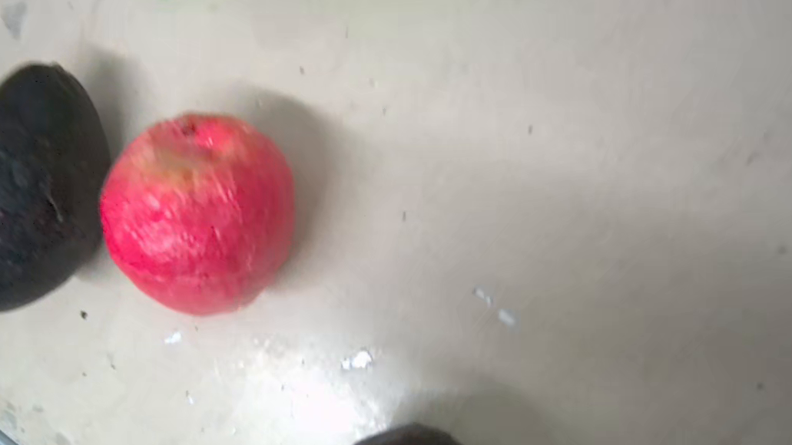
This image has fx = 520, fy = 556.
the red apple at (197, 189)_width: 5.6 cm
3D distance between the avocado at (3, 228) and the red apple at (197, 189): 8.2 cm
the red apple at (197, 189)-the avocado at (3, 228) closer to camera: The red apple
